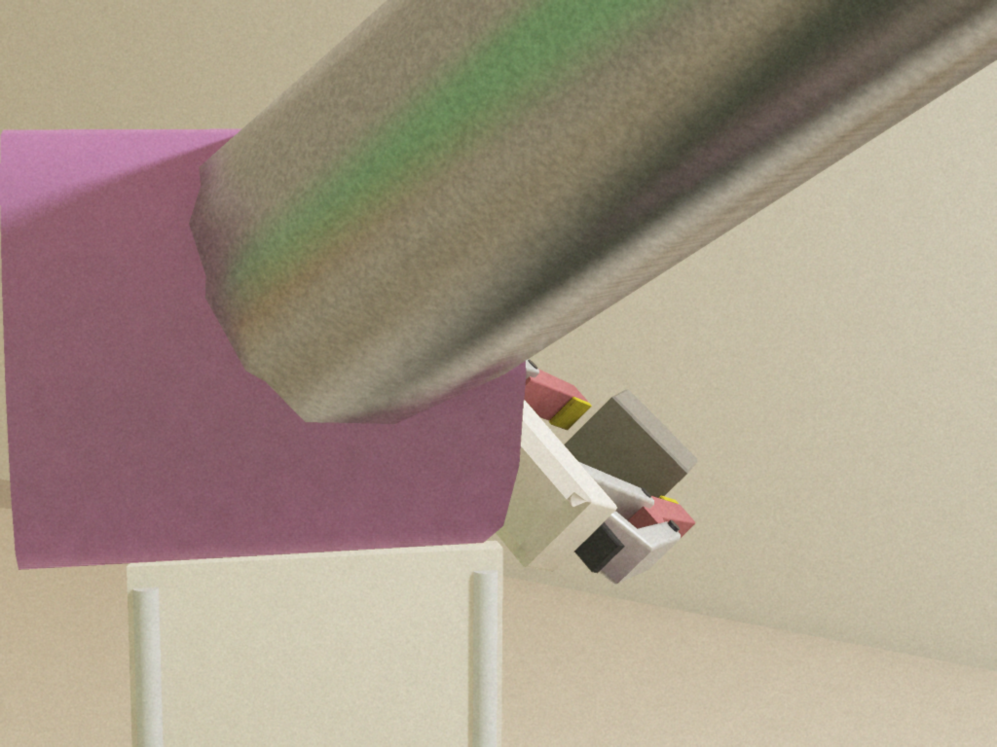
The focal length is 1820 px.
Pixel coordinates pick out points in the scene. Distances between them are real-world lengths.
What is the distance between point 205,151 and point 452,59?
0.094 metres

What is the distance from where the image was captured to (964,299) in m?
4.109

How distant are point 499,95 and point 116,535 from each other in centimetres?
14.3

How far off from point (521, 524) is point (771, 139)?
0.224 meters

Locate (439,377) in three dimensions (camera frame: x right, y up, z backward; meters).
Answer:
(-0.012, -0.001, -0.384)

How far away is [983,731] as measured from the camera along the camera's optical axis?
12.526 ft

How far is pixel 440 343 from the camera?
1.219 ft

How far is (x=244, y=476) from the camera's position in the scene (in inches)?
15.65

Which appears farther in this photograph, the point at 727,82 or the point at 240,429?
the point at 240,429

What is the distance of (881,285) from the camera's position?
421.3 cm

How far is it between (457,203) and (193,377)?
78 mm

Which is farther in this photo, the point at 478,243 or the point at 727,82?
the point at 478,243

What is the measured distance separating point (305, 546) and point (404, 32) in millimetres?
138

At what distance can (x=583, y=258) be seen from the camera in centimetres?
34.8

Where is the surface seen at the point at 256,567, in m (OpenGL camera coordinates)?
(-0.268, -0.215, -2.013)

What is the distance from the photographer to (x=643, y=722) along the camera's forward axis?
3.860 meters

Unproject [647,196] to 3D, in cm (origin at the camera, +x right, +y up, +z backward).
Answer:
(2.7, 3.2, -33.2)

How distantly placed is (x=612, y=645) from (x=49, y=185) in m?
4.045

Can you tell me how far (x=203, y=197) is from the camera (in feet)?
1.289

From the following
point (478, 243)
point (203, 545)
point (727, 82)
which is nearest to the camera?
point (727, 82)

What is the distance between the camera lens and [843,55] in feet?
0.989

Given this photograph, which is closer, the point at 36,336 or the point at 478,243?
the point at 478,243

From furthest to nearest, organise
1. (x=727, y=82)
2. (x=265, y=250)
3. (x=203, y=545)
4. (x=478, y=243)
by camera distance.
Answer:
(x=203, y=545), (x=265, y=250), (x=478, y=243), (x=727, y=82)
